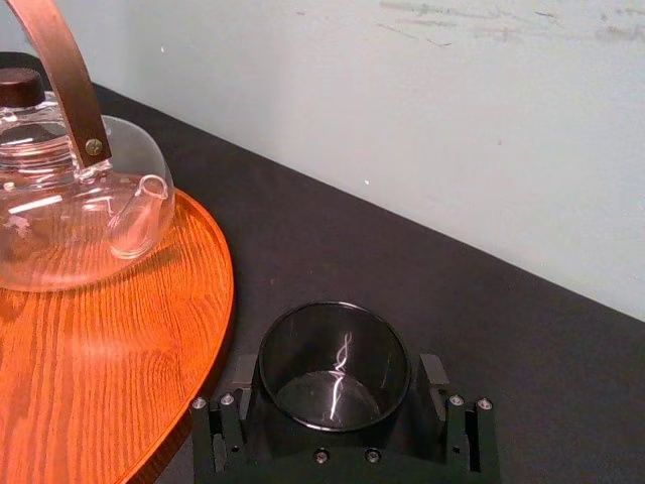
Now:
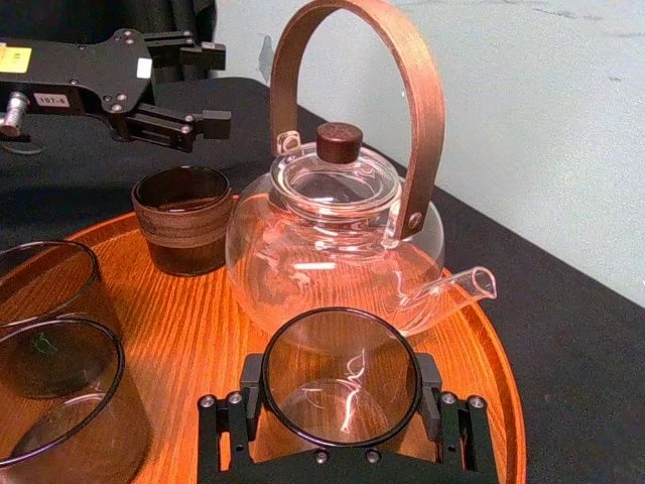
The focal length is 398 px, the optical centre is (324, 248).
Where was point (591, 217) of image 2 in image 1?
[320, 135]
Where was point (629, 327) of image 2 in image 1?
[350, 216]
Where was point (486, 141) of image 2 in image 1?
[234, 83]
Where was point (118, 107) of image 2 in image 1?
out of view
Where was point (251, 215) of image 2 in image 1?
out of view
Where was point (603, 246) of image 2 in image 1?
[333, 158]
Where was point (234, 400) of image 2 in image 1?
on the gripper
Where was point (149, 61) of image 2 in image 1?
out of view
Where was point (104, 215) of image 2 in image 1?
out of view
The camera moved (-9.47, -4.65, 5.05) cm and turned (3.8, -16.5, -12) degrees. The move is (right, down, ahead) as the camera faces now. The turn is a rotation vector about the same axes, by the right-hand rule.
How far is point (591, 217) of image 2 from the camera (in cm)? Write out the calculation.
In image 1: (320, 135)
Lens distortion: small
Corrected for the turn = (320, 135) rotated by (-3.8, 16.5, 12) degrees = (458, 172)
Shift in x = 458 - 591 = -133 px
Pixels from centre = 458 - 324 = 134 px
Depth = (focal length * move right - pixels from centre * move ahead) / shift = (398 * (-9.47) - 134 * 5.05) / (-133) = (-3769.06 - 676.7) / (-133) = -4445.76 / (-133) = 33.4 cm
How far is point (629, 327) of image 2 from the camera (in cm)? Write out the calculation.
In image 1: (350, 216)
Lens distortion: small
Corrected for the turn = (350, 216) rotated by (-3.8, 16.5, 12) degrees = (473, 260)
Shift in x = 473 - 629 = -156 px
Pixels from centre = 473 - 324 = 149 px
Depth = (focal length * move right - pixels from centre * move ahead) / shift = (398 * (-9.47) - 149 * 5.05) / (-156) = (-3769.06 - 752.45) / (-156) = -4521.51 / (-156) = 29.0 cm
